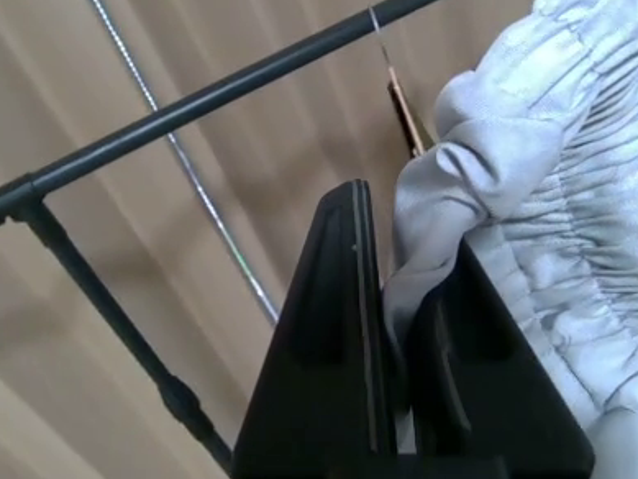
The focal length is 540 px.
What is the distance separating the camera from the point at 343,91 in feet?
2.740

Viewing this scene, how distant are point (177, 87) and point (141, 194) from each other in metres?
0.172

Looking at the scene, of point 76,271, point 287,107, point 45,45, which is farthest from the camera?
point 287,107

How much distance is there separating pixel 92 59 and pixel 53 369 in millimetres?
492

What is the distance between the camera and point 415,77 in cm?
88.4

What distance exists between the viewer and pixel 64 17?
65.8cm

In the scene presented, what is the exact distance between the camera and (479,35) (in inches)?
35.47

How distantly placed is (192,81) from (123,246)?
279 millimetres

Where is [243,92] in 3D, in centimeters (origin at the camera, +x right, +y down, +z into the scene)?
(-6.9, -13.3, 49.0)

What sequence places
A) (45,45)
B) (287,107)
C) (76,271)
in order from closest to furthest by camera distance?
(76,271), (45,45), (287,107)

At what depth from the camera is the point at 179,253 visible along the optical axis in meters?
0.873

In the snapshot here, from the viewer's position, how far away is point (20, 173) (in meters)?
0.708

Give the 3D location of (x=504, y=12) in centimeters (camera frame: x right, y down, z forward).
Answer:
(31.3, -38.5, 89.2)

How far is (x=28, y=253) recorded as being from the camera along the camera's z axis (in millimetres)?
806

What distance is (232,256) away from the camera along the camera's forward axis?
0.861 meters

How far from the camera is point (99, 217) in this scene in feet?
2.648

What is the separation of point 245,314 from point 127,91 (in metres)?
0.415

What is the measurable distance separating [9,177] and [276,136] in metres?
0.363

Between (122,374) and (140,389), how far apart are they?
4.9cm

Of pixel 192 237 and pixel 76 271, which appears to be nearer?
pixel 76 271

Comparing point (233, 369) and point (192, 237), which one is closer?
point (192, 237)

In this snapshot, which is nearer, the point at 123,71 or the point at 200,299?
the point at 123,71

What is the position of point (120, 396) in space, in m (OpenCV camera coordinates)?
(-0.348, 0.274, 0.968)
